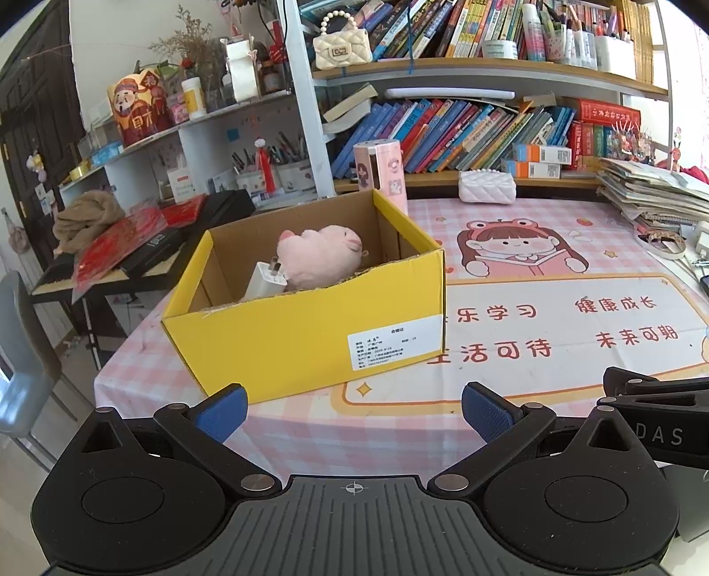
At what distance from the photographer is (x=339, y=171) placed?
2.625 feet

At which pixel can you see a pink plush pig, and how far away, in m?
(321, 255), 0.347 m

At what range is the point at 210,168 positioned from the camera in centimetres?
90.7

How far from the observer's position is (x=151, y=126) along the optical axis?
0.760m

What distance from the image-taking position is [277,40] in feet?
2.049

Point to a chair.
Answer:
(22, 359)

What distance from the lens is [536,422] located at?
0.080 meters

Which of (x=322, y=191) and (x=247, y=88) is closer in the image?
(x=247, y=88)

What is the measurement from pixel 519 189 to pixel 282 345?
68.5 cm

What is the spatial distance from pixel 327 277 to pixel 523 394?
22.9 centimetres

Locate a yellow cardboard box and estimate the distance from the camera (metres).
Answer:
[310, 337], 0.273 metres

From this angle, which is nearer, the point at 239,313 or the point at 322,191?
the point at 239,313

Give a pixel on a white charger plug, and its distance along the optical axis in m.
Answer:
(264, 282), 0.316 m

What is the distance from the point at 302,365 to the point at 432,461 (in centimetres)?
14.9

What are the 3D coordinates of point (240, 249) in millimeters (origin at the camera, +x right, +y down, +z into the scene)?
(-159, -77, 430)

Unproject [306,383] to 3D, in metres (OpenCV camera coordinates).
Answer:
(-0.047, 0.073, 0.302)

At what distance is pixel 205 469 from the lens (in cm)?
6.3

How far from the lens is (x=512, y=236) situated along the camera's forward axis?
51.5cm

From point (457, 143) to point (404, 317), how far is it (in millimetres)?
626

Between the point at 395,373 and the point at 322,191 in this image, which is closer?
the point at 395,373

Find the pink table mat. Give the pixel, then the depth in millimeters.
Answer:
(554, 328), 324 millimeters

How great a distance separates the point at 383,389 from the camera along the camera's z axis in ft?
0.985
